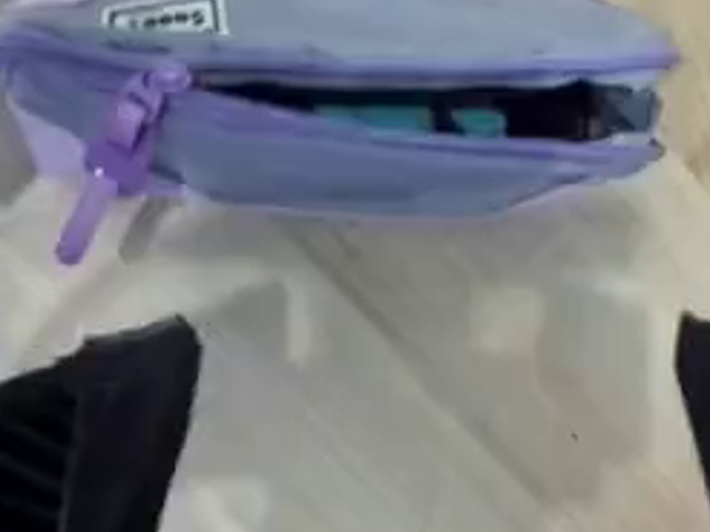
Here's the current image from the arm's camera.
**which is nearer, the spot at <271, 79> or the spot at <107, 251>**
The spot at <271, 79>

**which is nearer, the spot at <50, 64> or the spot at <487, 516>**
The spot at <50, 64>

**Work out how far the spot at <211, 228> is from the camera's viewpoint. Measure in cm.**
Roughly 39.9 centimetres

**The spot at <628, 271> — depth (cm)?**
Roughly 41.8 centimetres

